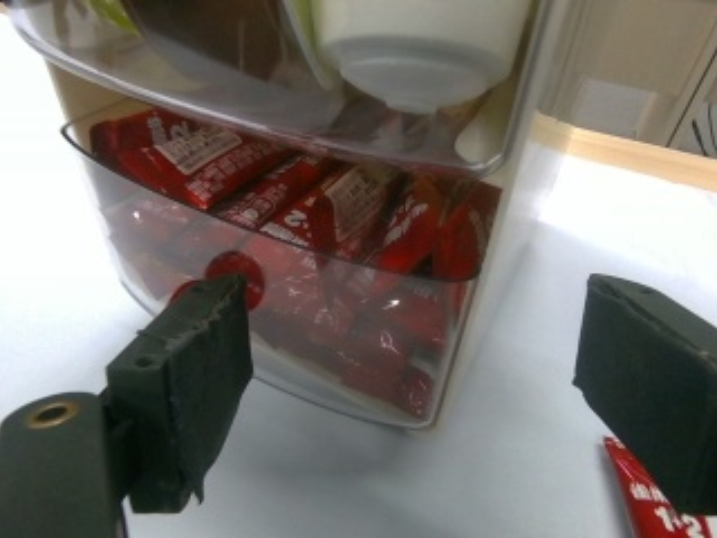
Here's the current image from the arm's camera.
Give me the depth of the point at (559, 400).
17.2 centimetres

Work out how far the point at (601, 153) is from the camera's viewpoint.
33.3 centimetres

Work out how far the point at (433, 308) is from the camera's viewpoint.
10.3 centimetres

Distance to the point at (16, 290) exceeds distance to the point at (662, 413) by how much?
12.8 centimetres

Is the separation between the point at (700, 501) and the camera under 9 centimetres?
yes

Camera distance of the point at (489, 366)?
18.2 centimetres

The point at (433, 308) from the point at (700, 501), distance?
5.4 centimetres

